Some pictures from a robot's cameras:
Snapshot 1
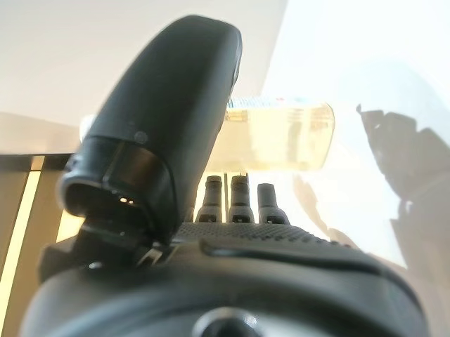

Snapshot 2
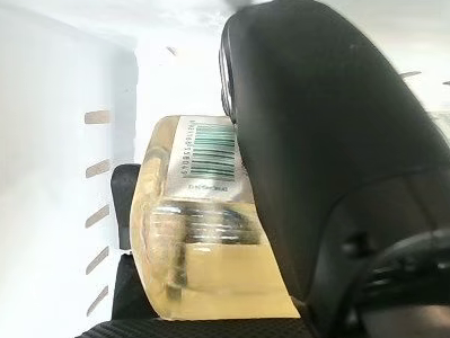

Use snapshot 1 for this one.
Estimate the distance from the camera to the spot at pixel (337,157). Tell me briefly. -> Roughly 15.0 cm.
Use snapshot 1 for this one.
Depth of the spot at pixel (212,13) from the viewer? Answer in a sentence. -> The depth is 26.2 cm.
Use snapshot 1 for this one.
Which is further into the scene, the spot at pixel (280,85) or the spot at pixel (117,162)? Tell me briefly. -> Looks like the spot at pixel (280,85).
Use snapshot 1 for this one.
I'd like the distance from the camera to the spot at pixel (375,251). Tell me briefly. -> Somewhere near 11.3 cm.
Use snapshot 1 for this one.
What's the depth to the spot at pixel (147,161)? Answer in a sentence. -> Its depth is about 5.0 cm.
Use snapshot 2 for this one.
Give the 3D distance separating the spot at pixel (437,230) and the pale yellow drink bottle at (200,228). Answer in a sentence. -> I get 4.5 cm.
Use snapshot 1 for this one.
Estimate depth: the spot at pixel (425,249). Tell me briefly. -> Depth: 8.7 cm.
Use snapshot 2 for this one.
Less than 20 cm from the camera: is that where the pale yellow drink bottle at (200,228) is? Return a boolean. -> True
